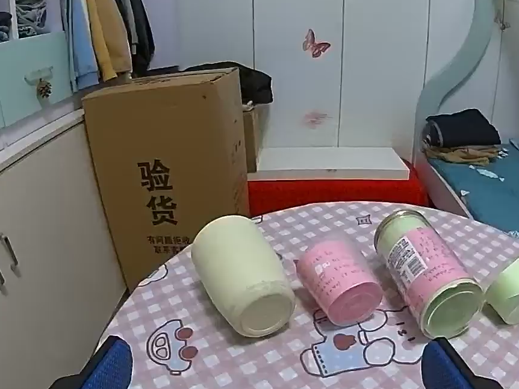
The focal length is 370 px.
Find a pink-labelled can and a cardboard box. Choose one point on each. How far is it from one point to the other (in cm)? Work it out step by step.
Pink-labelled can: pixel (335, 271), depth: about 33.0 cm
Cardboard box: pixel (167, 135), depth: about 100.8 cm
Difference in the image plane: about 48.8 cm
Depth difference = 100.8 - 33.0 = 67.8 cm
Straight-line distance = sqrt(difference in the image plane^2 + depth difference^2) = sqrt(48.8^2 + 67.8^2) = 83.5 cm
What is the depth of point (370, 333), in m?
0.332
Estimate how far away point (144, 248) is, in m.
1.232
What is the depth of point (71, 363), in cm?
95.9
